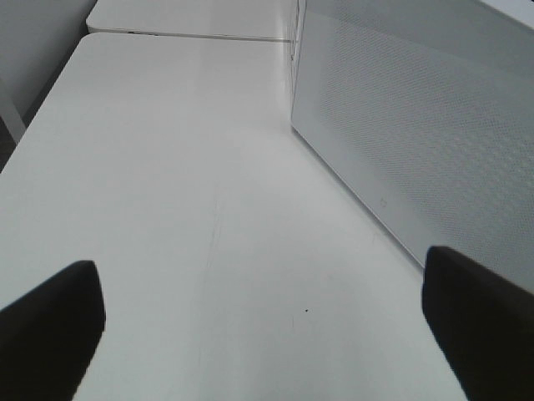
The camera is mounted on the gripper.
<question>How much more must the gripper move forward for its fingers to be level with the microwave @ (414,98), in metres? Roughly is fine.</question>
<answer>Around 0.24 metres.</answer>
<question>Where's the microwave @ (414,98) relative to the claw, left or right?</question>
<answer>Right.</answer>
